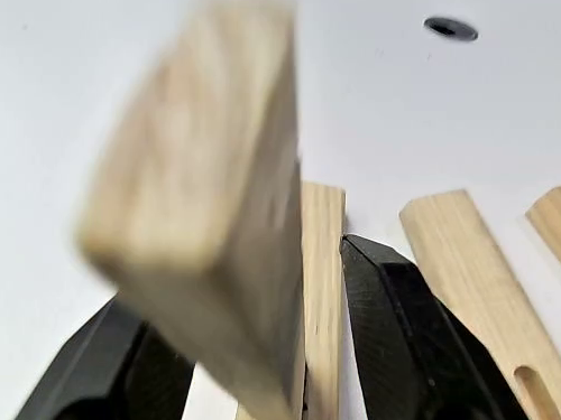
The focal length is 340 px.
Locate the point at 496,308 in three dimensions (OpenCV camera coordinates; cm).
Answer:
(9.3, 4.3, 14.5)

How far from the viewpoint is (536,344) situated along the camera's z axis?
0.136 meters

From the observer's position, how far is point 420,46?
34.2 cm

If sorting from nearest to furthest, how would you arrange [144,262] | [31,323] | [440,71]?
[144,262], [31,323], [440,71]

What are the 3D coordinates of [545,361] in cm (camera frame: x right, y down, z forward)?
(10.4, 6.0, 13.1)

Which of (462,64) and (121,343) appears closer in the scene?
(121,343)

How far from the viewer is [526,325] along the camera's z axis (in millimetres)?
141

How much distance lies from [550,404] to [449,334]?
0.106 metres

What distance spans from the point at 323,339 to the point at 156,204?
0.115m

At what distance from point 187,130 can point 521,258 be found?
210mm

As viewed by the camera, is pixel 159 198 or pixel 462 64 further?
pixel 462 64

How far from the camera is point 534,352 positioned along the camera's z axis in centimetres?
13.3

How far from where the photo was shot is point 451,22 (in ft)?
1.254

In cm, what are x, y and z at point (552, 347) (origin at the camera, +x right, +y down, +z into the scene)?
(11.0, 5.6, 13.5)

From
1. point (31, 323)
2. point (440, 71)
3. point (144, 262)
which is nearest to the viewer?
point (144, 262)

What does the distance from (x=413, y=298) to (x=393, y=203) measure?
0.152 m

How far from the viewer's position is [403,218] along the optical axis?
18.8 centimetres

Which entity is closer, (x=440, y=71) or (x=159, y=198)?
(x=159, y=198)

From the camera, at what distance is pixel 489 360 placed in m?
0.058

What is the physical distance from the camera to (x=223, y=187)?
1.80 inches

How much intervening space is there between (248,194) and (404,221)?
0.513ft

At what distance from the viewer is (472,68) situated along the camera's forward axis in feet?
1.056

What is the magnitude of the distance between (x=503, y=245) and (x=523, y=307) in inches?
2.32
